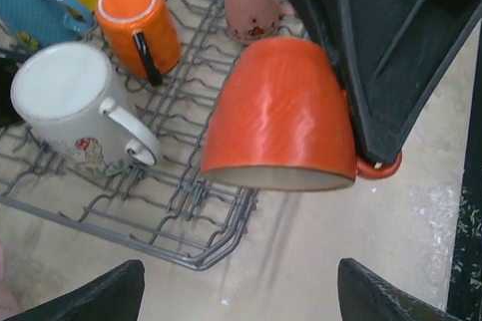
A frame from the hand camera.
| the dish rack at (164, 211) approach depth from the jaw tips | 21.8 cm |
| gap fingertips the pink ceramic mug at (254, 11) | 41.7 cm |
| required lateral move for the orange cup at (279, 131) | Right |
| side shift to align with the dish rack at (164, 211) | Left 10.4 cm |
